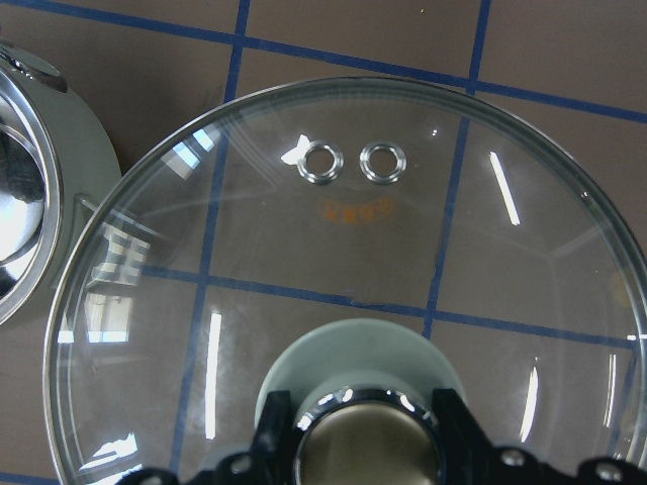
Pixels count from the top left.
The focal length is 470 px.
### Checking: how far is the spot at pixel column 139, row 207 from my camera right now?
202 mm

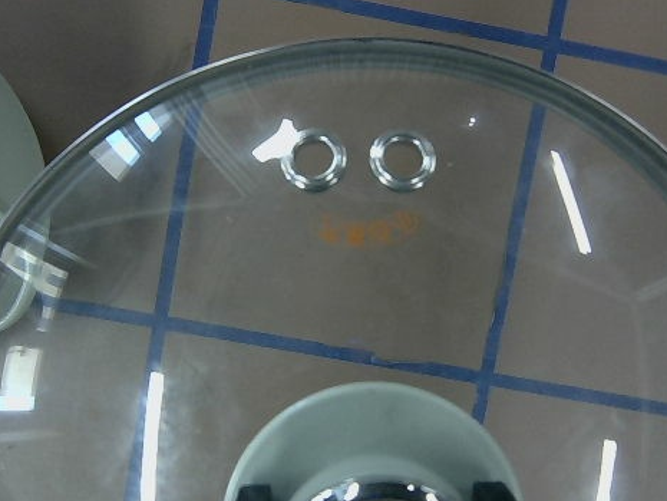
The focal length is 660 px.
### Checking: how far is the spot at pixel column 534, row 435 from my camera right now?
426 mm

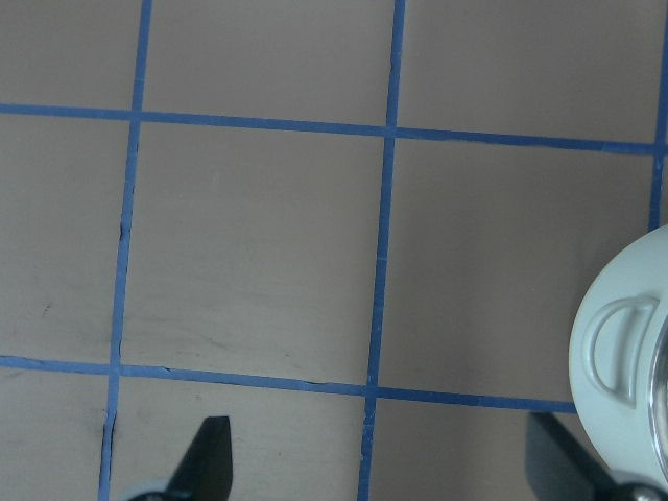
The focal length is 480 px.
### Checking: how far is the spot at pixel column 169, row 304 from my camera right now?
453 mm

